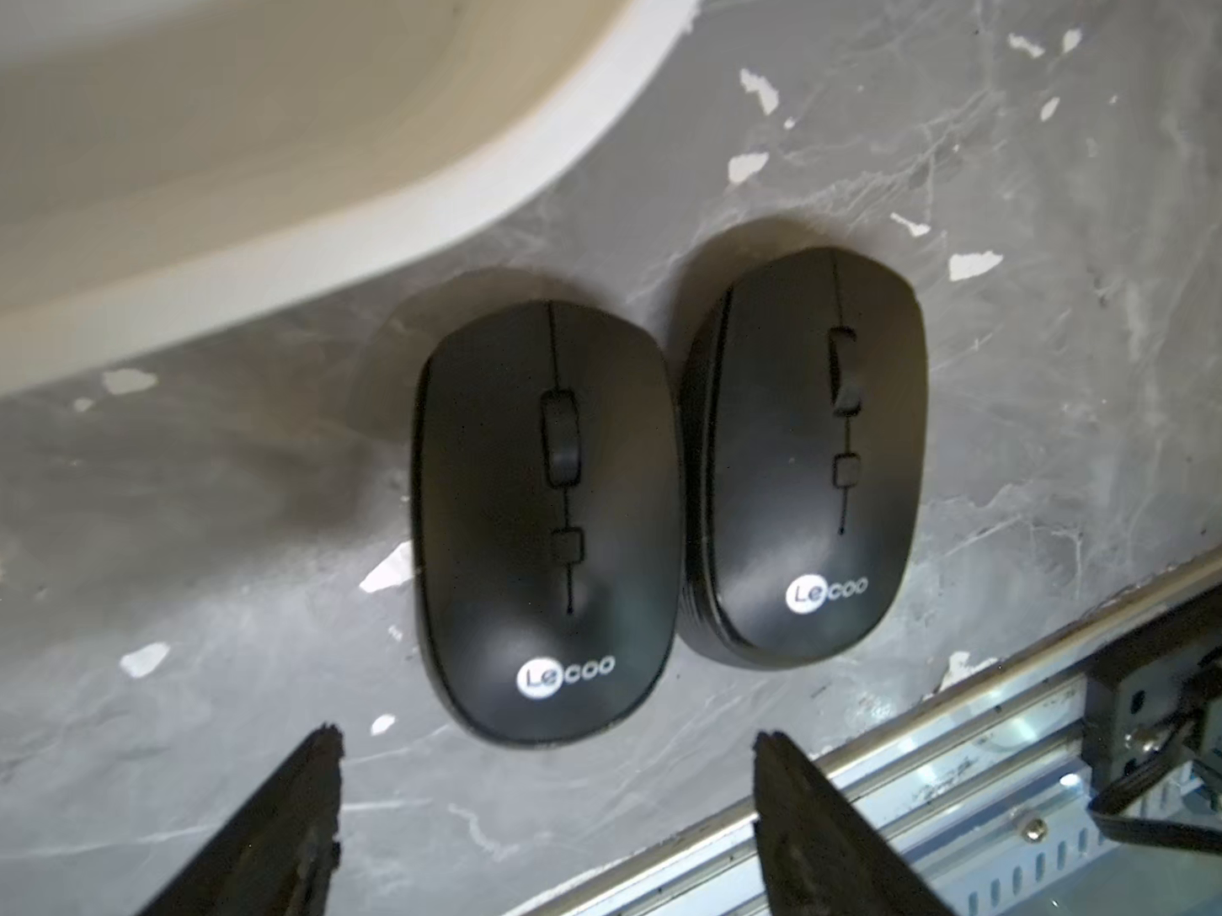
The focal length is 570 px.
How much is the width of the black mouse at [547, 496], in cm? Leave out the unit.
=> 5.5
Need to know how long the black mouse at [547, 496] is before moving on. In cm, please. Leave out the unit.
=> 8.6
From where this photo was taken, how far away is the black mouse at [547, 496], in cm? Leave out the unit.
=> 10.7
